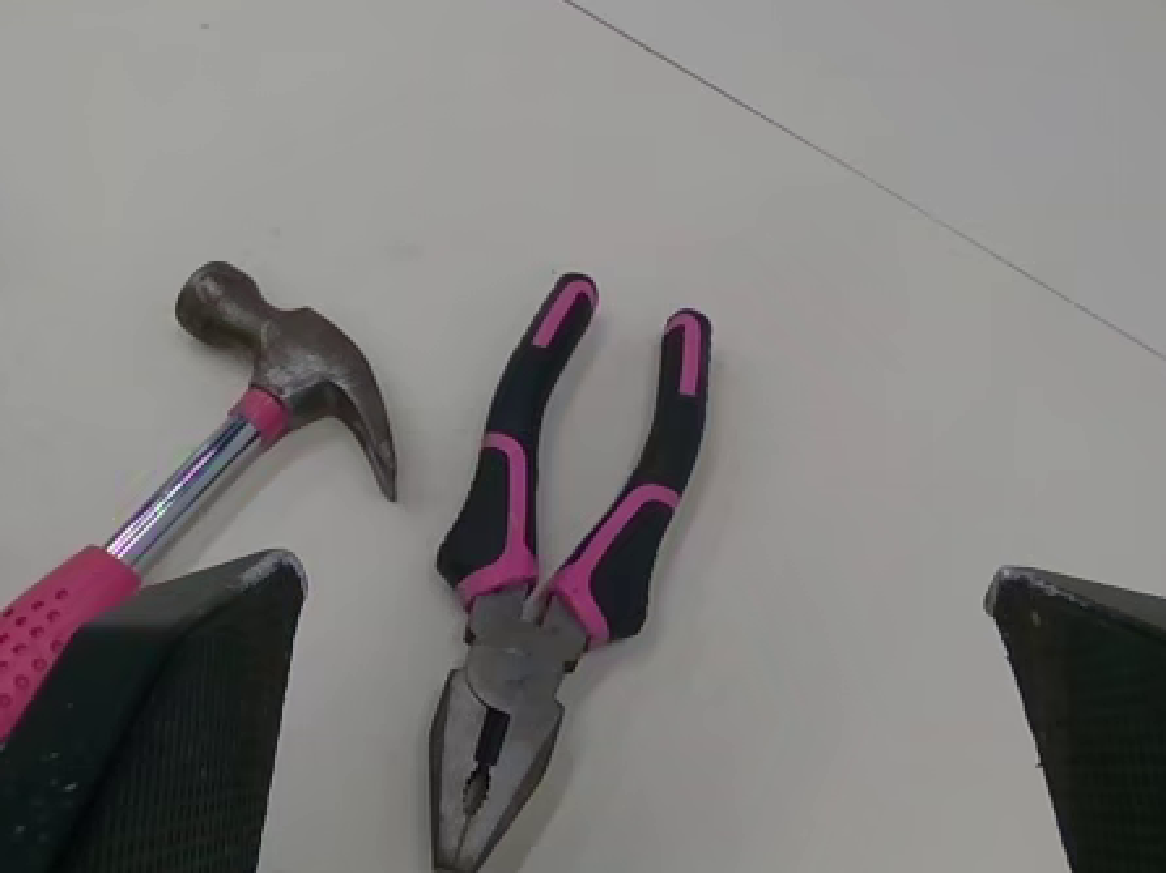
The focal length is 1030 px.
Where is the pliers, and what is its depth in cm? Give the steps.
Position in the image: (498, 722)
Opposite edges: (441, 551), (645, 617)
Span in pixels = √((645 − 441)² + (617 − 551)²) = 214 px
Real span ≈ 4.7 cm
Depth = focal length × real span ÷ span in pixels = 1030 × 4.7 ÷ 214 = 22.6 cm
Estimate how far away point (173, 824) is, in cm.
6.9
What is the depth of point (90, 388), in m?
0.24
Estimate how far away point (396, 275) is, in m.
0.27
